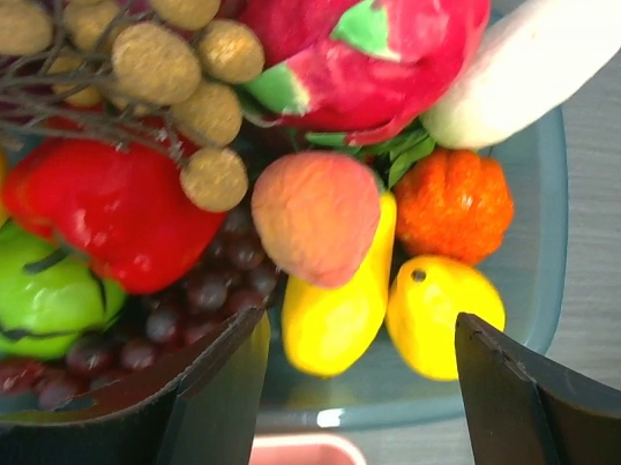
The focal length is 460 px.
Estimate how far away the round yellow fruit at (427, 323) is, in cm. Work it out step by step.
True size: about 6.8 cm
Edge pixels: (400, 354), (477, 271)
Size in pixels = sqrt((477 - 400)^2 + (354 - 271)^2) = 113 px
Depth = focal length * true size / size in pixels = 460 * 6.8 / 113 = 27.7 cm
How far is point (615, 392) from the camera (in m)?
0.082
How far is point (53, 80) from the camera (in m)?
0.165
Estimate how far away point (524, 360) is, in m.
0.099
